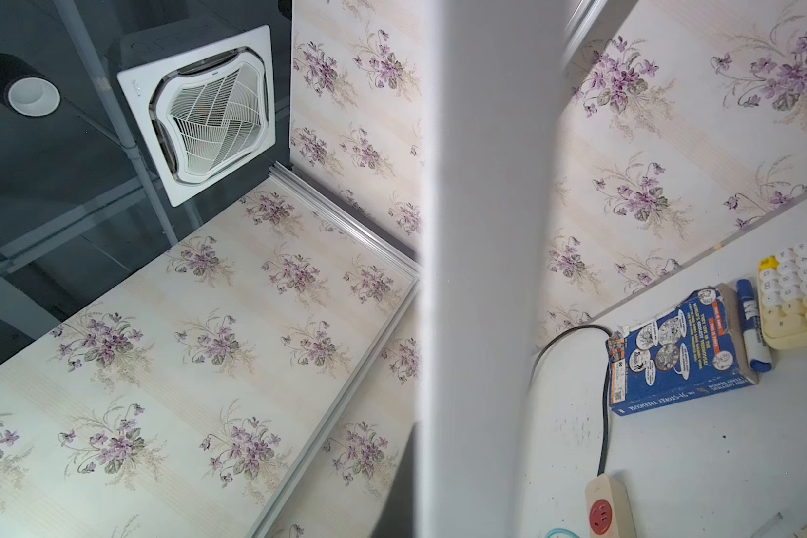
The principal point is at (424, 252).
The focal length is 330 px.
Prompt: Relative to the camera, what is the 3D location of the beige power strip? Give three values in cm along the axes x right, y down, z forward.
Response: 21.3, 30.8, 40.9

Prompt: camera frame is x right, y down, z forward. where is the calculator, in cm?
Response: 41.2, 2.9, 36.8

